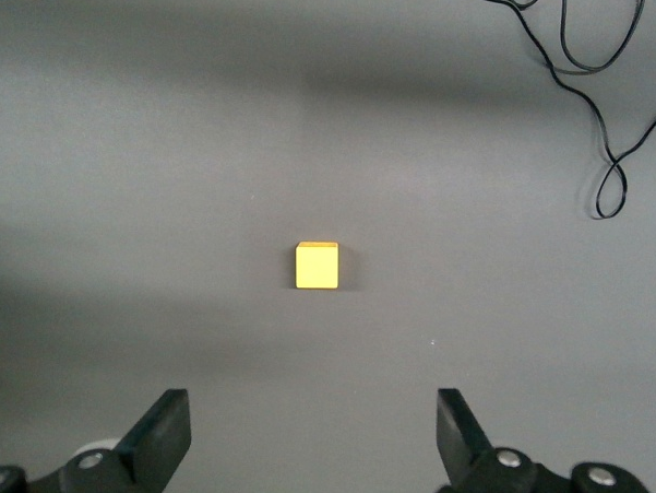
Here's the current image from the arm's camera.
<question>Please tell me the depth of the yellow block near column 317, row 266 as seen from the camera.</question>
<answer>51 cm.</answer>
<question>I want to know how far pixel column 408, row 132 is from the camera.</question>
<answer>54 cm.</answer>
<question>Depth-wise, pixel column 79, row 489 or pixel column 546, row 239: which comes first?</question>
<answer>Pixel column 79, row 489.</answer>
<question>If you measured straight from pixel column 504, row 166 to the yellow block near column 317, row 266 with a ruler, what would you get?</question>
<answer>27 cm.</answer>
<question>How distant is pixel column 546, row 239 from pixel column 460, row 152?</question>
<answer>16 cm.</answer>
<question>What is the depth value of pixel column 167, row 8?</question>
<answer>52 cm.</answer>
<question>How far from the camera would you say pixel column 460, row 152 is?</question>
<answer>54 cm.</answer>
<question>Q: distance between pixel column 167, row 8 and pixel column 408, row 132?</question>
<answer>34 cm.</answer>
